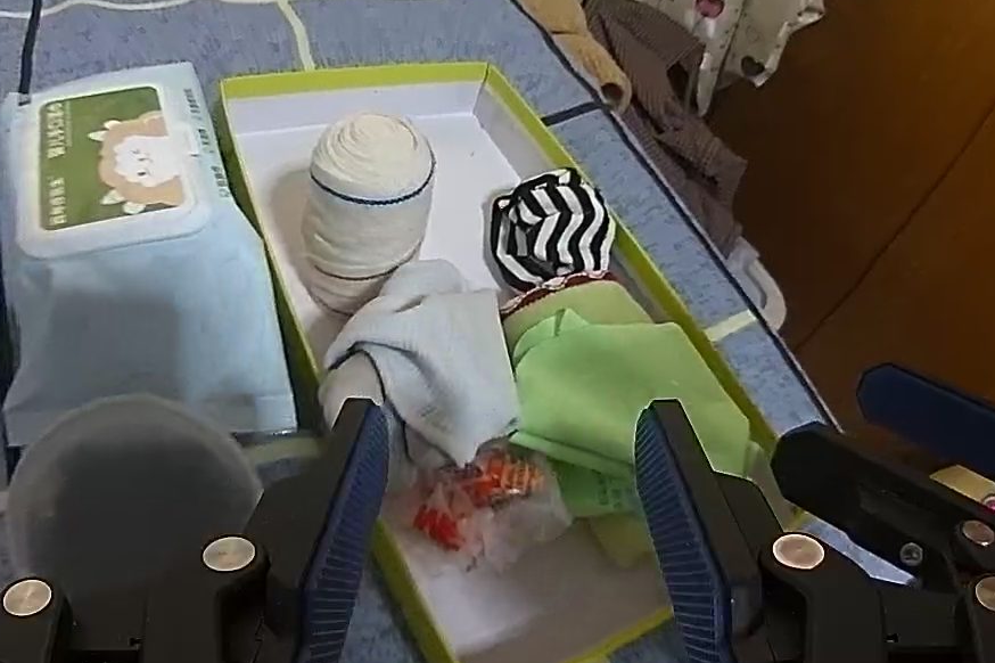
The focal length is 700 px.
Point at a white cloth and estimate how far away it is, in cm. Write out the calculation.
Pixel: (430, 337)
Edge pixels: (345, 327), (513, 382)
Apparent size = sqrt((513 - 345)**2 + (382 - 327)**2) = 177 px
Physical size ~ 5.5 cm
Depth = focal length * physical size / apparent size = 700 * 5.5 / 177 = 21.8 cm
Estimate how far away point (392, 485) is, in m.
0.20
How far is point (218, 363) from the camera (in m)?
0.20
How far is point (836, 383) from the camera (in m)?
1.05
